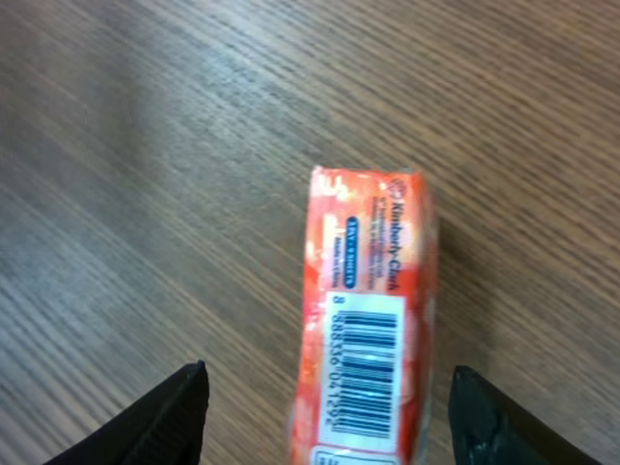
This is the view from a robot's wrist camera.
The white barcode label seen at (x=364, y=315): how far above or below the gripper axis, as the wrist camera sees it? (Unit: cm) 2.1 up
how far is the hand from the orange packet seen at (x=362, y=402) at the finger tips
(Unit: cm) Just the number. 1.3
distance from camera to the white barcode label seen at (x=364, y=315)? (Unit: cm) Just the number. 8.4
